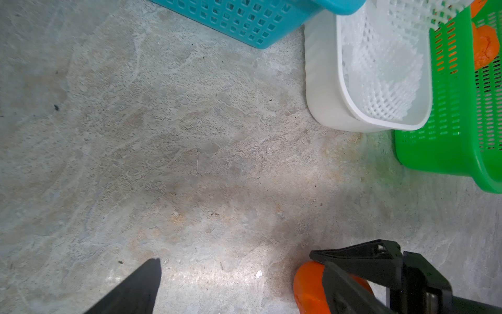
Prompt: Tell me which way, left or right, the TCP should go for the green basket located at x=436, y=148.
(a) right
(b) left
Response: a

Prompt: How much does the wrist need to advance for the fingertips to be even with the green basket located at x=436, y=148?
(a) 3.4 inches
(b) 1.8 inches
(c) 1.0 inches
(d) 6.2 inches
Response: d

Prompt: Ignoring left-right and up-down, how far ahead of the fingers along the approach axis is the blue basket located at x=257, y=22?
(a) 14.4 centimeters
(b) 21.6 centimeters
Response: a

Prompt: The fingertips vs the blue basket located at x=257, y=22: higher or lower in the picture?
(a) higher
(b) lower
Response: b

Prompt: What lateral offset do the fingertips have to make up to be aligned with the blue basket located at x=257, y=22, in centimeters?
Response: 1.3 centimeters right

